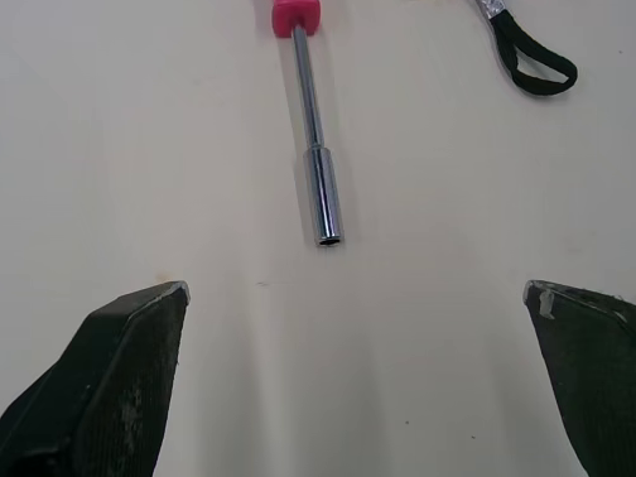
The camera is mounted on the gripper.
Prompt: The surface at (529,303) or the surface at (295,20): which one is farther away from the camera? Format: JSON
Response: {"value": "surface at (295,20)"}

Prompt: Does the nut driver at (311,134) or the surface at (273,466) sit farther from the camera? Format: JSON
Response: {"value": "nut driver at (311,134)"}

Prompt: distance camera the surface at (591,413)
I need it in millimetres. Format: JSON
Response: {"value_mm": 79}

Prompt: Let me know the depth of the surface at (347,231). I need it in millimetres. Format: JSON
Response: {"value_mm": 171}

Prompt: The surface at (386,413) and the surface at (101,313): which one is nearer to the camera? Format: JSON
Response: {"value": "surface at (101,313)"}

Prompt: Measure the straight-line distance from the nut driver at (311,134) to the surface at (347,231). I need it in millimetres. Format: JSON
Response: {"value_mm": 38}

